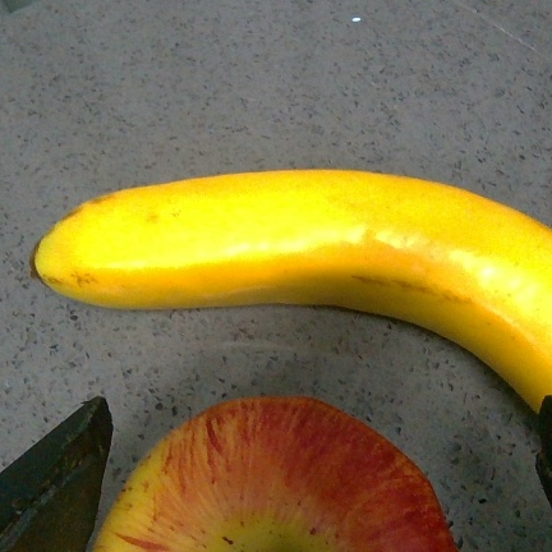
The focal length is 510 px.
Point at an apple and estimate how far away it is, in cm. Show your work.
Pixel: (283, 510)
Edge pixels: (119, 497), (436, 497)
Span in pixels = 436 - 119 = 317 px
Actual span ≈ 5.6 cm
Distance from the camera = focal length * actual span / span in pixels = 510 * 5.6 / 317 = 9.0 cm
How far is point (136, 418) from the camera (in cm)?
15.4
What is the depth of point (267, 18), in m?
0.24
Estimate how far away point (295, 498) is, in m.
0.08
